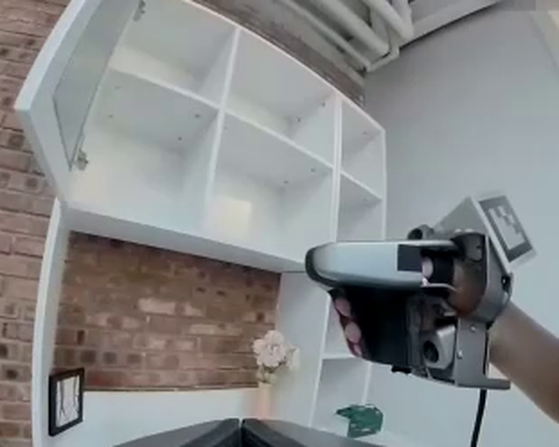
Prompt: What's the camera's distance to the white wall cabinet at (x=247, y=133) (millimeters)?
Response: approximately 737 mm

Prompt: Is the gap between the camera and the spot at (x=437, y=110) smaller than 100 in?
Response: yes

